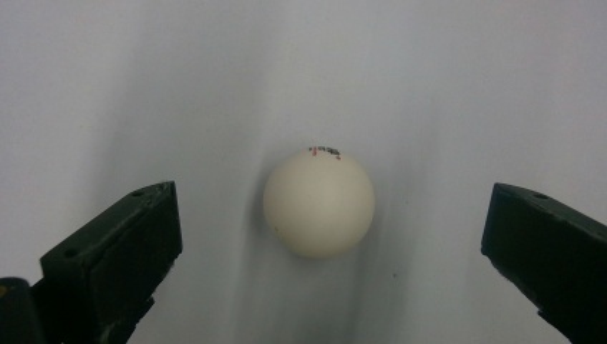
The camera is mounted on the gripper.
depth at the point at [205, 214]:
14 centimeters
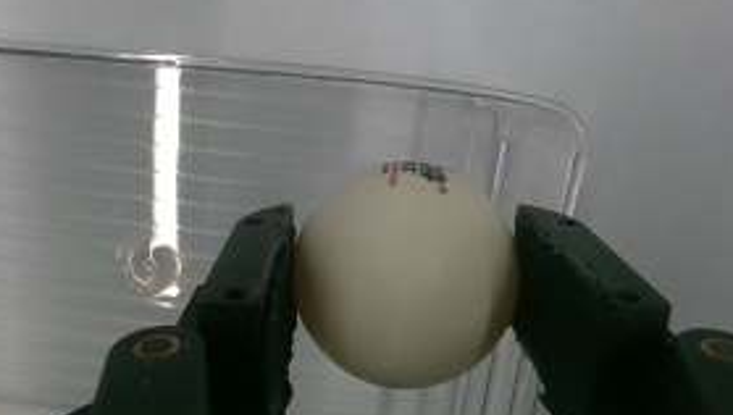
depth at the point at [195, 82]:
21 centimeters
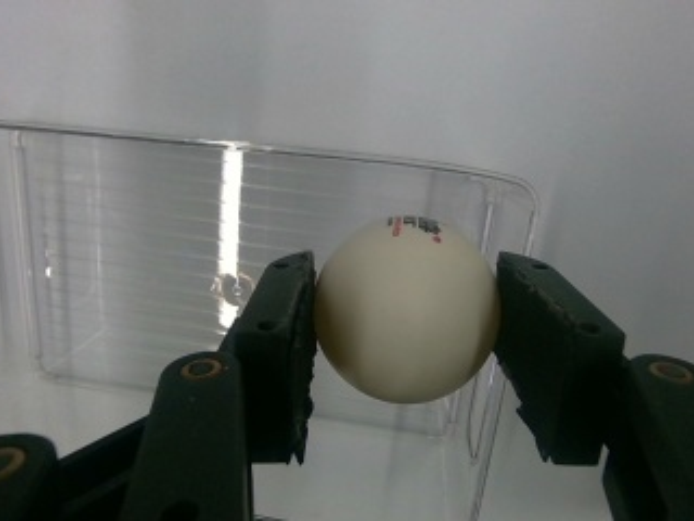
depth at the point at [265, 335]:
7 centimeters
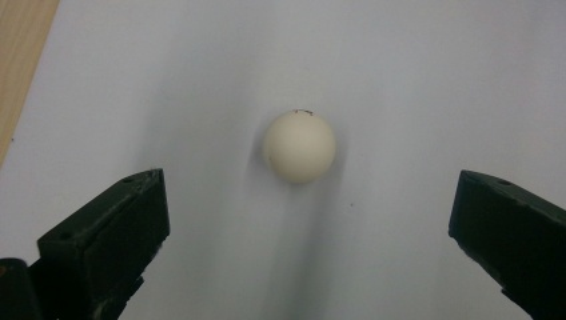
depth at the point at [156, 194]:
8 centimeters
